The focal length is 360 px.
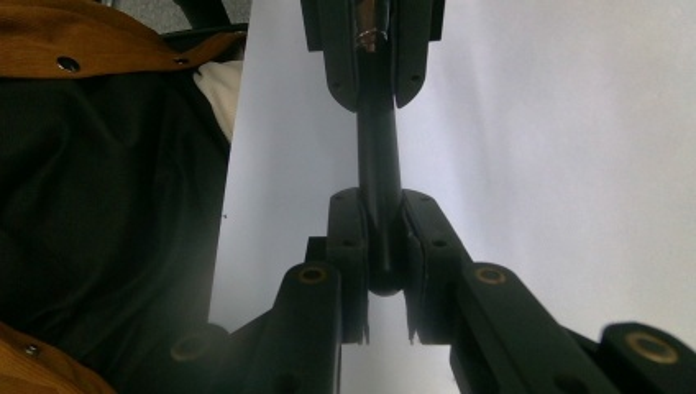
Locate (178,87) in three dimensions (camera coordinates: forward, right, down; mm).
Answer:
(321, -153, -99)

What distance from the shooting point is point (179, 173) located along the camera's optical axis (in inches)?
11.13

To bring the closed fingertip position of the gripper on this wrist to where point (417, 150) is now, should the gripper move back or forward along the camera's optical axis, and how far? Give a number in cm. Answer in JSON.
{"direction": "forward", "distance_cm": 7.4}

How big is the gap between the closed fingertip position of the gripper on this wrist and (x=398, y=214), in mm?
15

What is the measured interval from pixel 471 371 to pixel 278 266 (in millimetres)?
136

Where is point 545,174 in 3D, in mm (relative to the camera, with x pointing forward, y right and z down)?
(173, 97, -11)

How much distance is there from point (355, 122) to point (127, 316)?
0.201 meters

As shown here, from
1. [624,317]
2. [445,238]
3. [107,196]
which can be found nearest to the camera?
[445,238]

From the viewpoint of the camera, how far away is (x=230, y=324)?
0.185 m

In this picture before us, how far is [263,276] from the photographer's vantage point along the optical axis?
0.187 meters

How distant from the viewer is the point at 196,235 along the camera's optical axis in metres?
0.270

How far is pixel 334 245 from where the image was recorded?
7.9cm

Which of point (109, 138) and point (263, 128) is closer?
point (263, 128)

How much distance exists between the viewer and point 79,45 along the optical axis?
290 mm

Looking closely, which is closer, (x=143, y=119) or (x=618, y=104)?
(x=618, y=104)

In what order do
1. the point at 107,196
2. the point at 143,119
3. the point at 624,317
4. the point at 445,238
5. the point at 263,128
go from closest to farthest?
1. the point at 445,238
2. the point at 624,317
3. the point at 263,128
4. the point at 107,196
5. the point at 143,119

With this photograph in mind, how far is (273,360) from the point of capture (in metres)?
0.051

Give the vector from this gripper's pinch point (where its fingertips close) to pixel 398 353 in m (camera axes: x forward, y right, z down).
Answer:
(0.057, 0.015, 0.066)

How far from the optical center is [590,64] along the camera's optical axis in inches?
7.06

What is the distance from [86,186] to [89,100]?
2.83 inches

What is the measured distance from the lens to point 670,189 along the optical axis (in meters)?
0.163

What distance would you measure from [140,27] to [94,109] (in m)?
0.167

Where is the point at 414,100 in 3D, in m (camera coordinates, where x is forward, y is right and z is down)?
(0.191, 0.036, -0.052)

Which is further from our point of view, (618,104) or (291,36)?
(291,36)

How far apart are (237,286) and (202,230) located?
0.334 ft

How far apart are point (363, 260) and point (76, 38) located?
34.7cm

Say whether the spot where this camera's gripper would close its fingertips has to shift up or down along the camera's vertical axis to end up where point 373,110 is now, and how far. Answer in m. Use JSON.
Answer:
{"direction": "up", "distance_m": 0.035}
